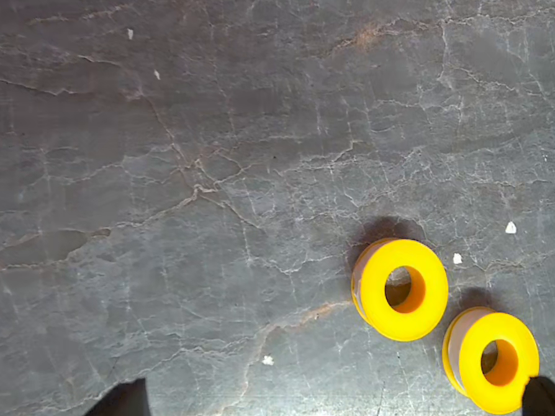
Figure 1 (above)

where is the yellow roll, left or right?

right

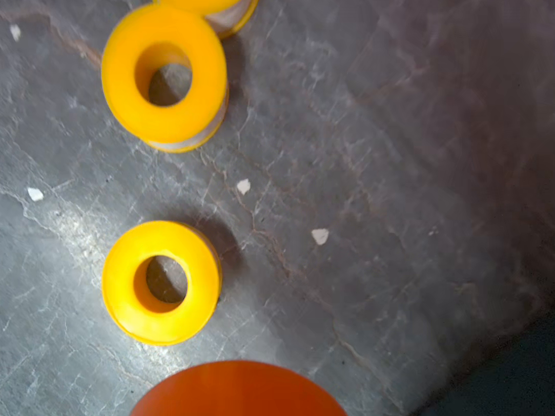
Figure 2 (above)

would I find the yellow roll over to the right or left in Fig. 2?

left

